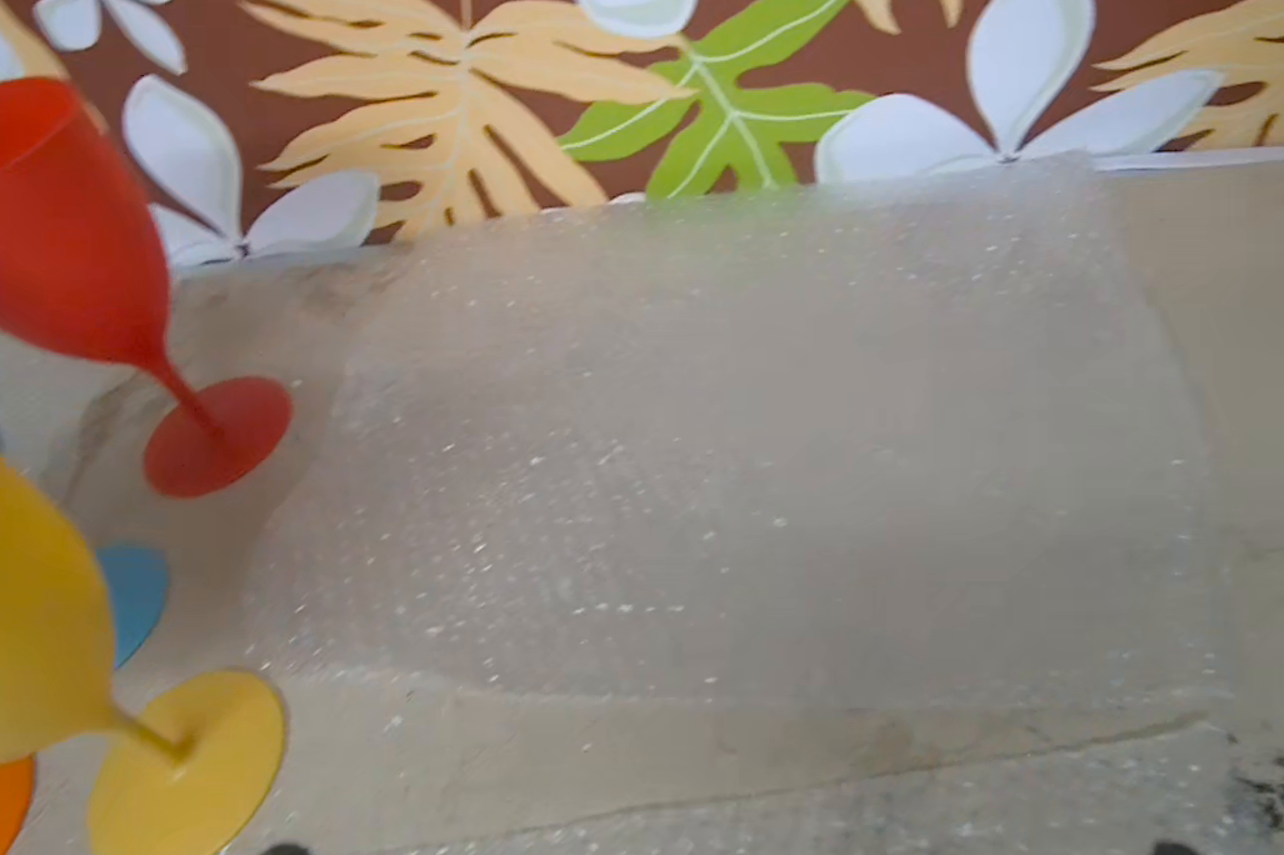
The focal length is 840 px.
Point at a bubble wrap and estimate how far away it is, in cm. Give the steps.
Position in the image: (764, 451)
Opposite edges: (299, 436), (1198, 436)
Size in the image = 1198 − 299 = 899 px
Actual size ≈ 42.5 cm
Distance from the camera = focal length × actual size ÷ size in the image = 840 × 42.5 ÷ 899 = 39.7 cm
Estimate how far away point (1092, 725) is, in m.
0.29
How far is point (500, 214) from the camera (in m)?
0.55
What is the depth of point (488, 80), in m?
0.49
